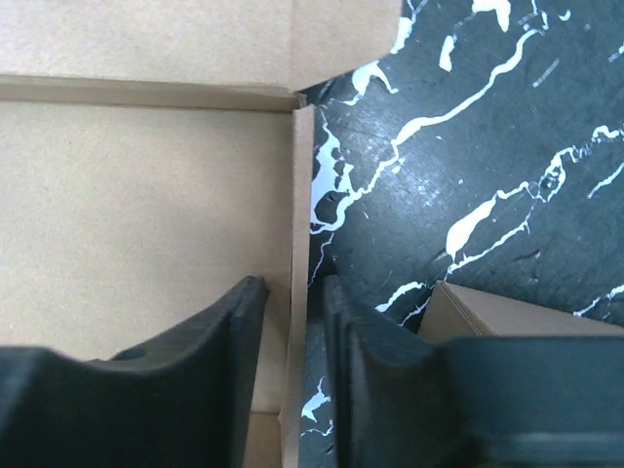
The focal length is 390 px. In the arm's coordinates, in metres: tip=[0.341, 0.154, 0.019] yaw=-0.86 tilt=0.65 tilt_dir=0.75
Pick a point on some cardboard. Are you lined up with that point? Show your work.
Cardboard: at (460, 311)
Where the gripper would land, going straight down: (291, 280)
Gap right in the picture ~ 0.058 m
Gap up in the picture ~ -0.003 m
Picture right, in the arm's axes = (cos(yaw), sin(yaw)) = (cos(-0.86), sin(-0.86)) = (0.652, -0.758)
Picture up, in the arm's axes = (-sin(yaw), cos(yaw)) = (0.758, 0.652)
Move = gap right * picture right + gap up * picture up = 0.058 * (0.652, -0.758) + (-0.003) * (0.758, 0.652) = (0.036, -0.046) m
Target = tip + move = (0.341, 0.154) + (0.036, -0.046) = (0.377, 0.108) m
Distance to move = sqrt(0.036**2 + (-0.046)**2) = 0.058 m
Lined up (within 0.02 m)? 0.058 >= 0.02, so no
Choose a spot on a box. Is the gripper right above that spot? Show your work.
Box: at (159, 192)
Where the gripper would land, going straight down: (291, 280)
Gap right in the picture ~ -0.049 m
Gap up in the picture ~ 0.033 m
Picture right, in the arm's axes = (cos(yaw), sin(yaw)) = (cos(-0.86), sin(-0.86)) = (0.652, -0.758)
Picture up, in the arm's axes = (-sin(yaw), cos(yaw)) = (0.758, 0.652)
Move = gap right * picture right + gap up * picture up = -0.049 * (0.652, -0.758) + 0.033 * (0.758, 0.652) = (-0.007, 0.059) m
Target = tip + move = (0.341, 0.154) + (-0.007, 0.059) = (0.334, 0.213) m
Distance to move = sqrt((-0.007)**2 + 0.059**2) = 0.059 m
Lined up (within 0.02 m)? 0.059 >= 0.02, so no
